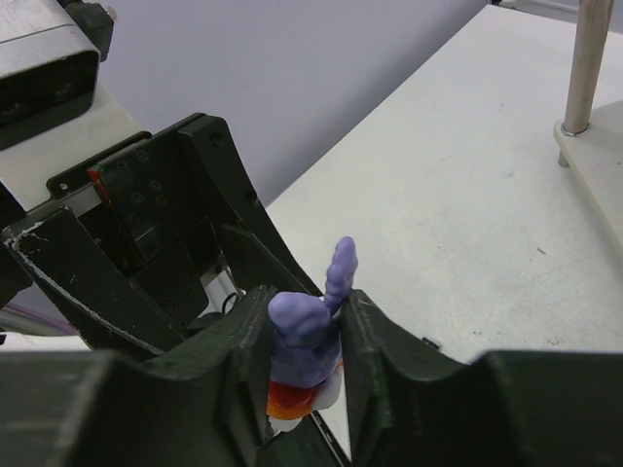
Q1. How far are the spot at (440, 331) and the spot at (71, 233) from each other?
A. 12.0 inches B. 17.4 inches C. 25.2 inches
A1. B

Q2. How far are the spot at (554, 288) and the spot at (332, 315) from each other?
A. 11.2 inches B. 16.9 inches
A2. B

Q3. How far are the spot at (400, 321) and the spot at (303, 420) from each other?
A. 23.9 inches B. 13.1 inches C. 7.2 inches
A3. C

Q4. whether the spot at (354, 78) is farther from the viewer than the spot at (440, 331)
A. Yes B. No
A4. A

Q5. The spot at (303, 420): how much farther than the spot at (71, 233)?
A. 26.5 inches B. 14.3 inches
A5. B

